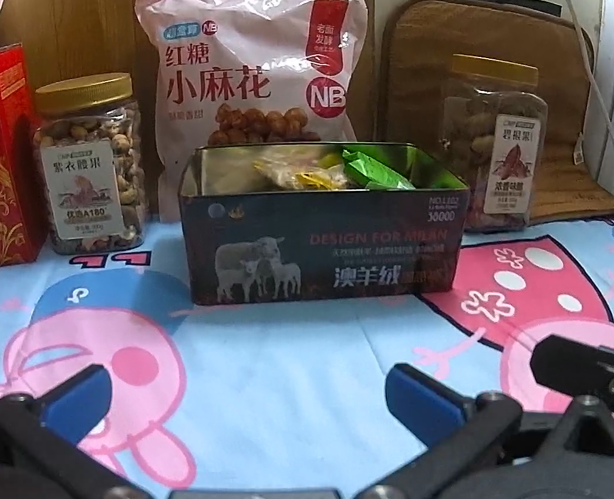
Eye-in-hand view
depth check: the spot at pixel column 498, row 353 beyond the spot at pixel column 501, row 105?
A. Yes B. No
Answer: B. No
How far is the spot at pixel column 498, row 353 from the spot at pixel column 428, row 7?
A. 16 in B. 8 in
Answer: A. 16 in
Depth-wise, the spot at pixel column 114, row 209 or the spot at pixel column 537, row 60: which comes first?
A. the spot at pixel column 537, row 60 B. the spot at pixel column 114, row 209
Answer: B. the spot at pixel column 114, row 209
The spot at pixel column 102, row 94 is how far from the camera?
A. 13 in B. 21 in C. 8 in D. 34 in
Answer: A. 13 in
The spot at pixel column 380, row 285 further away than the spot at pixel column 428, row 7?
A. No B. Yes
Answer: A. No
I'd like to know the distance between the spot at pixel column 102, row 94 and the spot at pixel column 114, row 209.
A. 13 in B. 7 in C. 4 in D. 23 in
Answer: C. 4 in
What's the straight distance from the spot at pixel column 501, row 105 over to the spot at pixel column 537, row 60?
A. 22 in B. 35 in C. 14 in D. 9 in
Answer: D. 9 in
